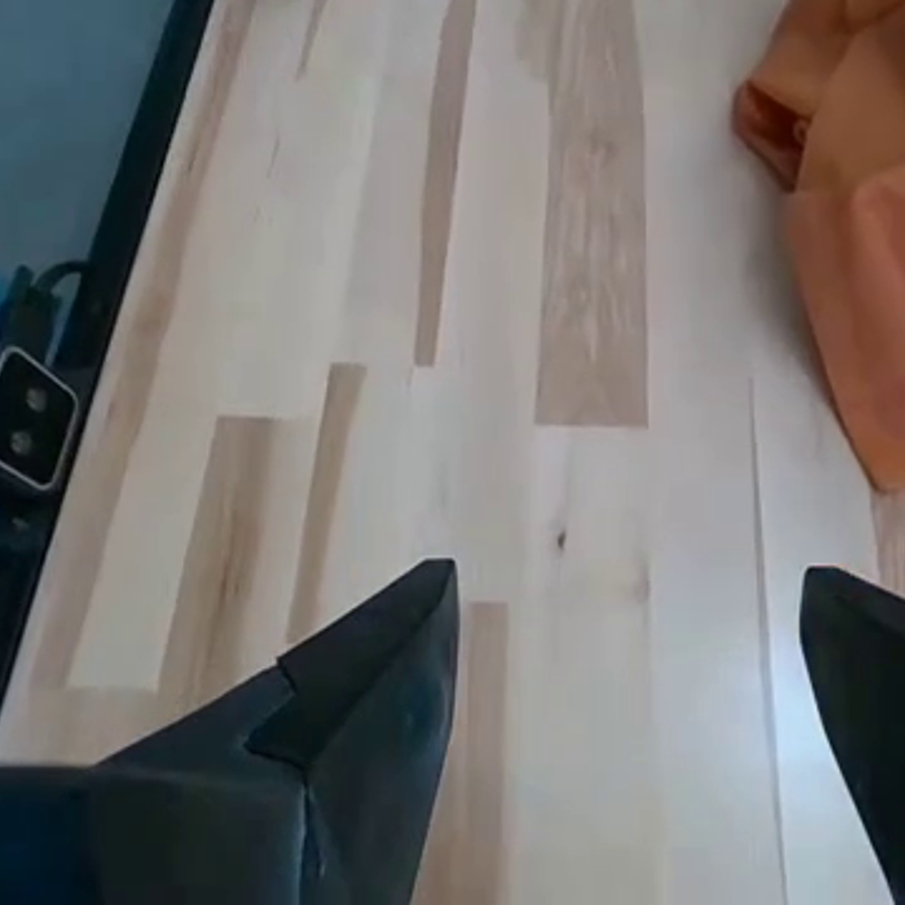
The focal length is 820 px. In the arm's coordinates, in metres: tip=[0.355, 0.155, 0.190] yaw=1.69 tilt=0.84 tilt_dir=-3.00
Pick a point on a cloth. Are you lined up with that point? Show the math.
Cloth: pixel (896, 91)
Going straight down, the gripper lands at: (603, 769)
Error right in the picture ≈ 0.122 m
Error up in the picture ≈ 0.248 m
Picture right, in the arm's axes = (cos(yaw), sin(yaw)) = (cos(1.69), sin(1.69)) = (-0.119, 0.993)
Picture up, in the arm's axes = (-sin(yaw), cos(yaw)) = (-0.993, -0.119)
Move = error right × picture right + error up × picture up = 0.122 × (-0.119, 0.993) + 0.248 × (-0.993, -0.119) = (-0.261, 0.092) m
New position = tip + move = (0.355, 0.155) + (-0.261, 0.092) = (0.094, 0.247) m
Length of the move = √((-0.261)² + 0.092²) = 0.277 m
Lined up (within 0.02 m)? 0.277 ≥ 0.02, so no
